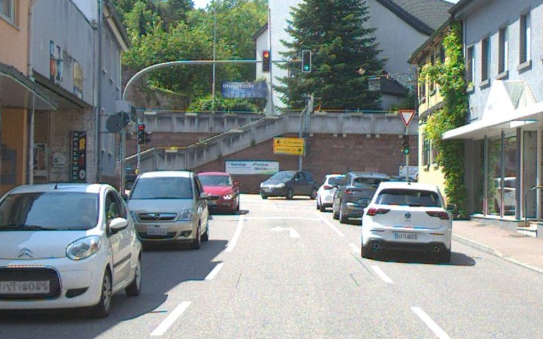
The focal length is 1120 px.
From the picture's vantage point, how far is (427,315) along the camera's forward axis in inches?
503

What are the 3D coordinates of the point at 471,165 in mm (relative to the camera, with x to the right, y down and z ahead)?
(6617, -148, 36596)

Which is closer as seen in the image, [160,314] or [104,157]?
[160,314]

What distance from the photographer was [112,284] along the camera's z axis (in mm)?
12900

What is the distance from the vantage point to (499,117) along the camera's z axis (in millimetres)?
28417

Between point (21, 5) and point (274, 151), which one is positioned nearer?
point (21, 5)

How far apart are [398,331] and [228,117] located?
66325mm

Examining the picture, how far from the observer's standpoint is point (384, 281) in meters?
16.7

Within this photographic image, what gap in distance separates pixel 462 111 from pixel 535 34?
836cm

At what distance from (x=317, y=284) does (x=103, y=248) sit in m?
3.89

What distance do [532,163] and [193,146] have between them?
48.4m

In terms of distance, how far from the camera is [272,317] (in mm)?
12206

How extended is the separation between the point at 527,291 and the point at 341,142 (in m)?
58.8

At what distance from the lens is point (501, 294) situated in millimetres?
15394

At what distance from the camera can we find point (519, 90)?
91.5 ft

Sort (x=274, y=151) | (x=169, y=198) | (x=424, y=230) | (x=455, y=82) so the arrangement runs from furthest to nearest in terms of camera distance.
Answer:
(x=274, y=151) > (x=455, y=82) > (x=169, y=198) > (x=424, y=230)

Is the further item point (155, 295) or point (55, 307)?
point (155, 295)

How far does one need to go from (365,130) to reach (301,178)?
48.6 feet

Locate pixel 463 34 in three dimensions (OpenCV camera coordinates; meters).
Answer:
(6.45, -4.30, 37.14)

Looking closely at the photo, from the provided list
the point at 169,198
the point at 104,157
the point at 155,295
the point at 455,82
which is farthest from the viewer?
the point at 104,157

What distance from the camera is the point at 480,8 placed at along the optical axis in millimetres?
34517

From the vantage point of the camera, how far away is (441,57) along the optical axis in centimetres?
4206

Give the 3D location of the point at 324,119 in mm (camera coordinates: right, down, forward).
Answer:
(3497, -3180, 74096)
